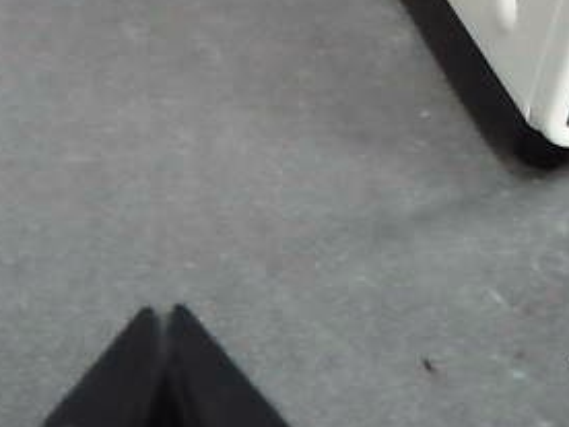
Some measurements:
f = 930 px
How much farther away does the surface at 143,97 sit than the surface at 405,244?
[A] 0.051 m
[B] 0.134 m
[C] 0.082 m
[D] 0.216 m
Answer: A
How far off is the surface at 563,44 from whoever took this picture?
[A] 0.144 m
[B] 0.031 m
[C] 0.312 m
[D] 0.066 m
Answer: C
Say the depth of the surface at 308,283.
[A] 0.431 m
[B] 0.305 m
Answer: B
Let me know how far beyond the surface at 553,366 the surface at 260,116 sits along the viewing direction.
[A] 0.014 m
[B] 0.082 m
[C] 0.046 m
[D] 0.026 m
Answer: B
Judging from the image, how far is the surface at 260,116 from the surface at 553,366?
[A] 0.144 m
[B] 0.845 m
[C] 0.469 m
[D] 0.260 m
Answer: A
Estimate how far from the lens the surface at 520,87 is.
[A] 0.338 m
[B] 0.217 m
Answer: A
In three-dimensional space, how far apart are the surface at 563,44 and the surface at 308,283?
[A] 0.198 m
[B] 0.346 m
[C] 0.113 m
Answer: C
